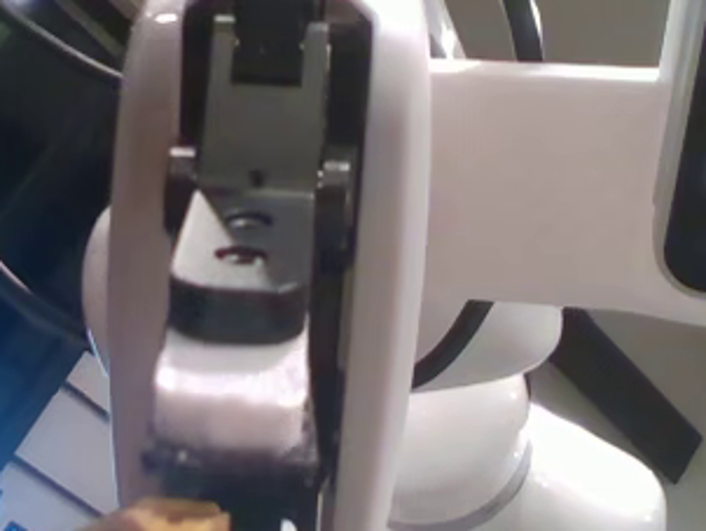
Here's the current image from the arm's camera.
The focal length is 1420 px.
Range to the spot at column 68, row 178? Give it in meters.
About 2.75 meters
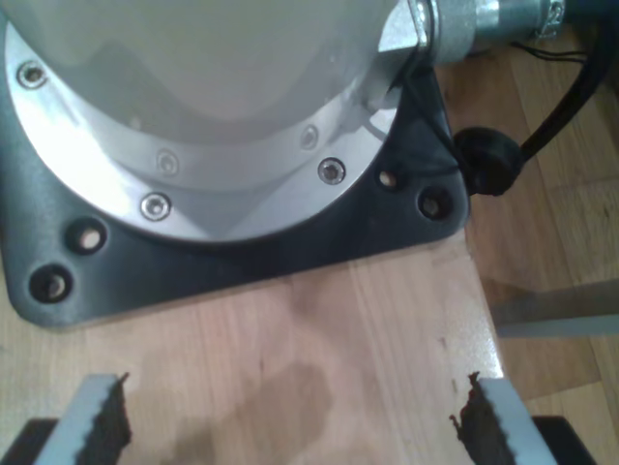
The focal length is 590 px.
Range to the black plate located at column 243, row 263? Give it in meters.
About 0.18 meters
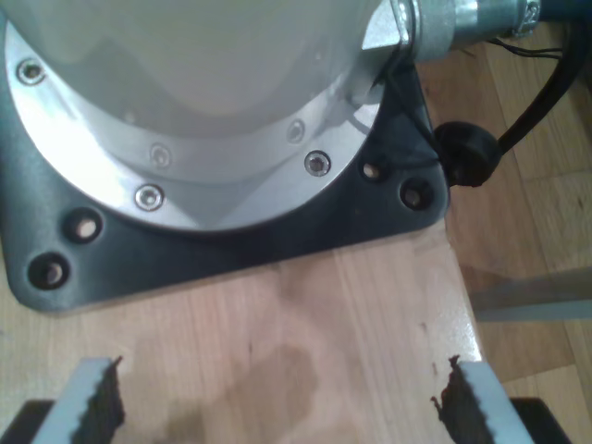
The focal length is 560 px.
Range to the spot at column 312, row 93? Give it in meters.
About 0.14 meters
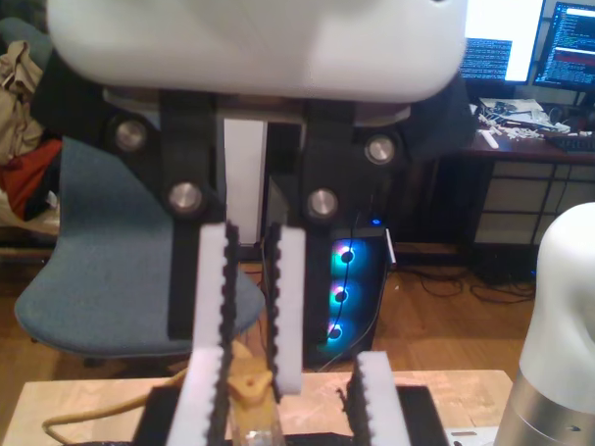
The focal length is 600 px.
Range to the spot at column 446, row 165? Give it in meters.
About 2.37 meters
